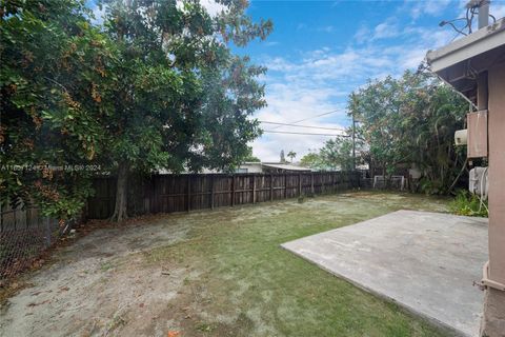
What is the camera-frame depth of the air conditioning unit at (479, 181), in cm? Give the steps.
Opposite edges: (482, 166), (482, 199)
Actual size across the line of sight ≈ 34.1 cm
Size in the image = 199 - 166 = 33 px
Focal length ≈ 220 px
Depth = focal length · actual size / size in the image = 220 · 34.1 / 33 = 227.3 cm
